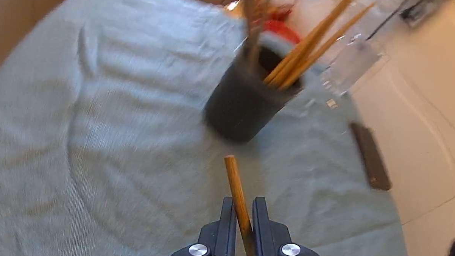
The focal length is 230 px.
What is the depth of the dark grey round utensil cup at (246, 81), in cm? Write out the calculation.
Physical span ≈ 7.1 cm
Opposite edges: (230, 65), (277, 112)
Span in pixels = √((277 − 230)² + (112 − 65)²) = 66 px
Depth = focal length × physical span ÷ span in pixels = 230 × 7.1 ÷ 66 = 24.7 cm
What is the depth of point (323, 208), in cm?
30.0
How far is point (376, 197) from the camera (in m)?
0.39
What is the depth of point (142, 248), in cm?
16.7
